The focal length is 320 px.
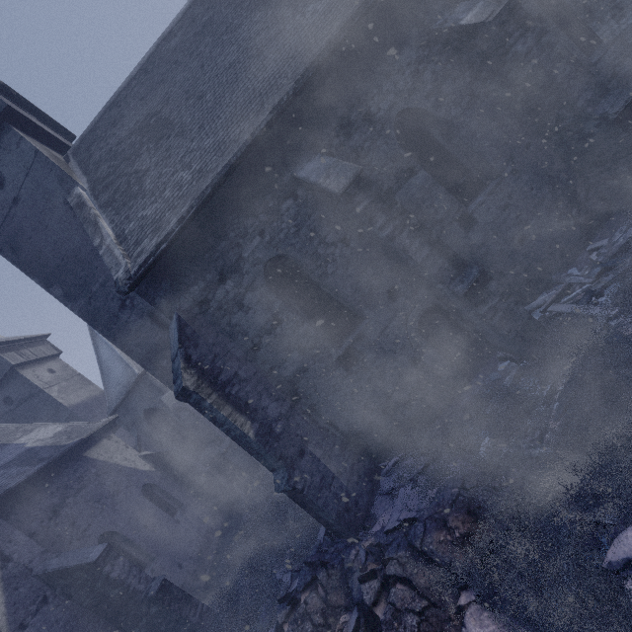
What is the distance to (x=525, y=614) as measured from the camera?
134 inches

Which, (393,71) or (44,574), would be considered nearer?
(393,71)

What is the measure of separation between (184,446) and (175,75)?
1553 cm

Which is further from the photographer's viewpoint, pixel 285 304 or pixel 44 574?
pixel 44 574

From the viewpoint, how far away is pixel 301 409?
23.8ft

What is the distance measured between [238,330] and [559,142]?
820cm

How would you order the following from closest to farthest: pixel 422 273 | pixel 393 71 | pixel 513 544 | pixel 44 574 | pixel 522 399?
pixel 513 544 → pixel 522 399 → pixel 422 273 → pixel 393 71 → pixel 44 574

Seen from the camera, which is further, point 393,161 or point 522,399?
point 393,161

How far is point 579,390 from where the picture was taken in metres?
4.59

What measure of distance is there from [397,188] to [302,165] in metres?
2.16

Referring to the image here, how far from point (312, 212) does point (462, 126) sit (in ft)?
12.7

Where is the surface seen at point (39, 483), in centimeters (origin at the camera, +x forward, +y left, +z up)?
(1082, 945, -573)

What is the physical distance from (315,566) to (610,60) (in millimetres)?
12647

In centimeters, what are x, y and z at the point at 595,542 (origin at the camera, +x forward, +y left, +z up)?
(351, -311, -252)

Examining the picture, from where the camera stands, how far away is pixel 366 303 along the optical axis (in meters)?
7.23

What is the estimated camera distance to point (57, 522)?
10219 millimetres

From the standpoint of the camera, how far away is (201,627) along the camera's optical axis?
8.89m

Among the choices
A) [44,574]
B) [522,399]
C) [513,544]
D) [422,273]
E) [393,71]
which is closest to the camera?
[513,544]

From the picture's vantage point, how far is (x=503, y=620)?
3.57 meters

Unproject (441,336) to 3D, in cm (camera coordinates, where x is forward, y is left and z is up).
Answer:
(738, -294, -47)

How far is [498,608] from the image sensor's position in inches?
150

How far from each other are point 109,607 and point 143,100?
14.5 meters

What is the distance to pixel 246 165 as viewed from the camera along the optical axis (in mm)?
6871
